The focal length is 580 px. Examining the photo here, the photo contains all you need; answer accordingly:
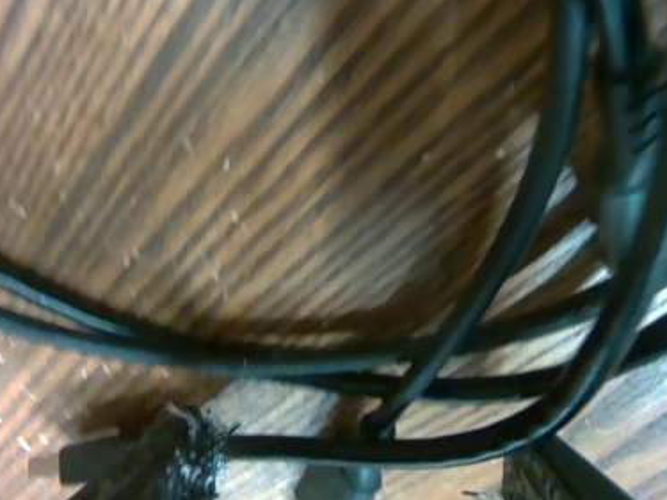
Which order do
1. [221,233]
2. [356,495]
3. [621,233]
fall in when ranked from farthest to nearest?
1. [356,495]
2. [221,233]
3. [621,233]

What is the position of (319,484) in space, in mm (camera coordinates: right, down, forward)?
(-3, 51, 127)

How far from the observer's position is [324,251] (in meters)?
0.095

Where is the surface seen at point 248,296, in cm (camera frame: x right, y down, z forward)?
(-1.5, 0.8, 10.4)

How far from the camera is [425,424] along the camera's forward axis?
0.380ft

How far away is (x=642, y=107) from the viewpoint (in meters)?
0.067

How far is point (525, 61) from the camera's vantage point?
72 millimetres

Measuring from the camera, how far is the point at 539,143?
7.6 centimetres

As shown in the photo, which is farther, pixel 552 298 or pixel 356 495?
pixel 356 495

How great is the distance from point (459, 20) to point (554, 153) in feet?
0.071

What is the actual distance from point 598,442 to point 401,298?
5.1 centimetres

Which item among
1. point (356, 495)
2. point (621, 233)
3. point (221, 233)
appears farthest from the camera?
point (356, 495)

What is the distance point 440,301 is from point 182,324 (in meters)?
0.049

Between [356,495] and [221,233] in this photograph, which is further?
[356,495]

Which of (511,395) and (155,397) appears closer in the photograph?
(511,395)

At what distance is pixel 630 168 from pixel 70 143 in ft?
0.268

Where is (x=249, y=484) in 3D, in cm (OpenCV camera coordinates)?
(-1.9, 5.5, 13.8)

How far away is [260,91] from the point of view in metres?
0.081

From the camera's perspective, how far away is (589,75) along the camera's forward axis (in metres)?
0.070

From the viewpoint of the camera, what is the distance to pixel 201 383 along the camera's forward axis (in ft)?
0.393

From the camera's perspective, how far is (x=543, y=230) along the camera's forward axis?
8.6 cm

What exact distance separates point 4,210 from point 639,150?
0.329 ft

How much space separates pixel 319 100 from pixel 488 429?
2.29 inches
